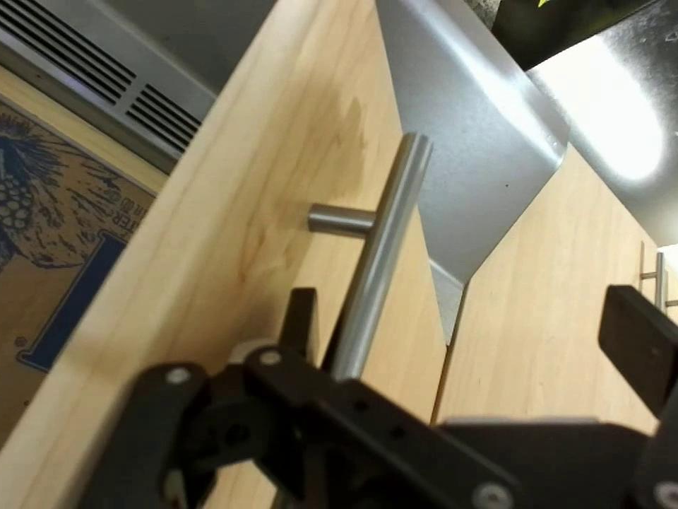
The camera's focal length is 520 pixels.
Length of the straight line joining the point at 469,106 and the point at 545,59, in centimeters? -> ~64 centimeters
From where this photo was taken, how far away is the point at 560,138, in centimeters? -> ~39 centimeters
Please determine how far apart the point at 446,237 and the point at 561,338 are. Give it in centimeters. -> ~24 centimeters
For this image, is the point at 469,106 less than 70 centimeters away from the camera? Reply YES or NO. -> YES
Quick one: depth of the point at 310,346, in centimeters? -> ~13 centimeters
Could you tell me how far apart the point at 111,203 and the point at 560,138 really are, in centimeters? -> ~33 centimeters
